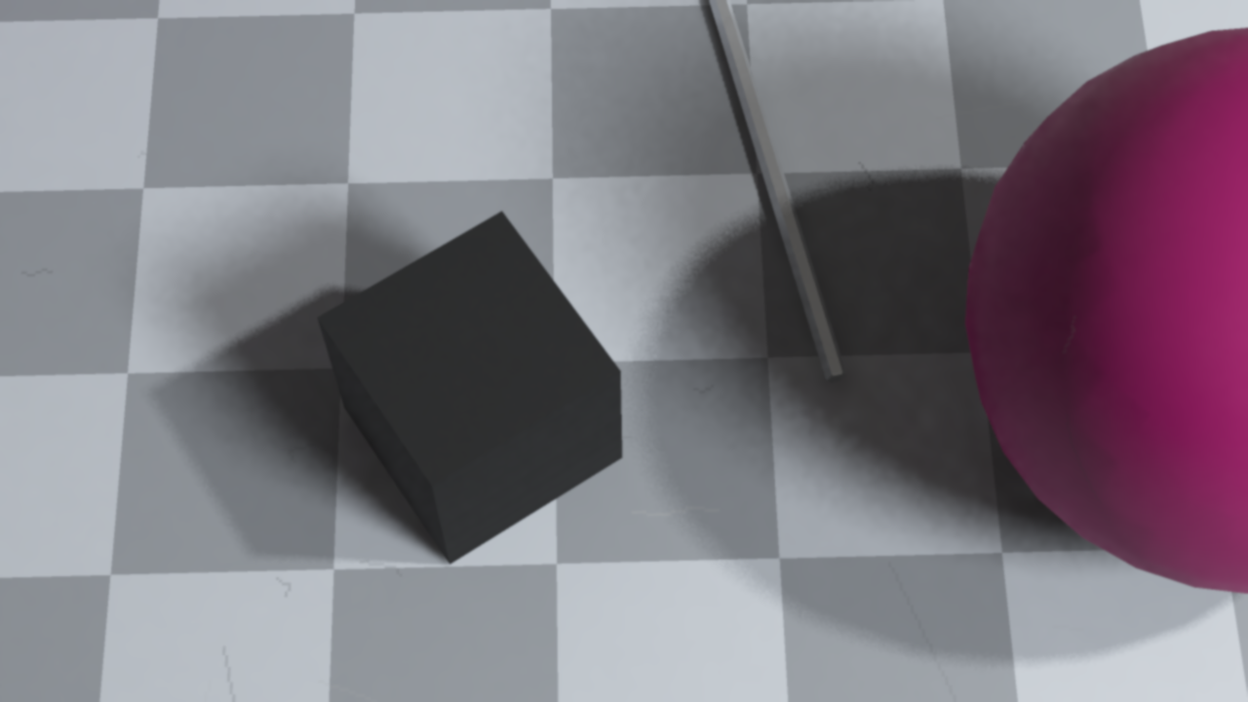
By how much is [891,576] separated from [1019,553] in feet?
0.062

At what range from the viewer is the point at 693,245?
330 mm

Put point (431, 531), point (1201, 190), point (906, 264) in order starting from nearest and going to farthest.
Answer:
point (1201, 190) < point (431, 531) < point (906, 264)

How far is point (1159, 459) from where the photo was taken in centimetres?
25.7

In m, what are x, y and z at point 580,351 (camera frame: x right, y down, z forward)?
(-0.006, 0.000, 0.289)

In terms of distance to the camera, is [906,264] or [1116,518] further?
[906,264]

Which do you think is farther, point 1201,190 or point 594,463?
point 594,463

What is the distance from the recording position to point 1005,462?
0.314 meters

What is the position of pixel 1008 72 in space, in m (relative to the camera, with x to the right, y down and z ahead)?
(0.061, -0.044, 0.343)

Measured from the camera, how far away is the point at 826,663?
0.987ft

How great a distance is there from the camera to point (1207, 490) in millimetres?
257

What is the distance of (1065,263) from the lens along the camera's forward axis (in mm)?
261

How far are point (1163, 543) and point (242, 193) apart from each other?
0.151 metres

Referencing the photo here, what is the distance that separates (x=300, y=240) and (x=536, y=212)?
0.120 ft

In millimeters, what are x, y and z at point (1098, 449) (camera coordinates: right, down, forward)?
(58, 12, 262)

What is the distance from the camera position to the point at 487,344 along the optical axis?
0.951ft

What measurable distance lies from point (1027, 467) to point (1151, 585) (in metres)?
0.040

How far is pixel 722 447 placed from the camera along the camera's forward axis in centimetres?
31.5

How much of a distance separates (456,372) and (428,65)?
0.247 feet

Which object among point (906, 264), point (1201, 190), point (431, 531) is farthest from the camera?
point (906, 264)

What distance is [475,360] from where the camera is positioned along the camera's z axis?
0.948 ft

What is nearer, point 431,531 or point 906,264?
point 431,531

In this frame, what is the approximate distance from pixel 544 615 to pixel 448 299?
47 mm
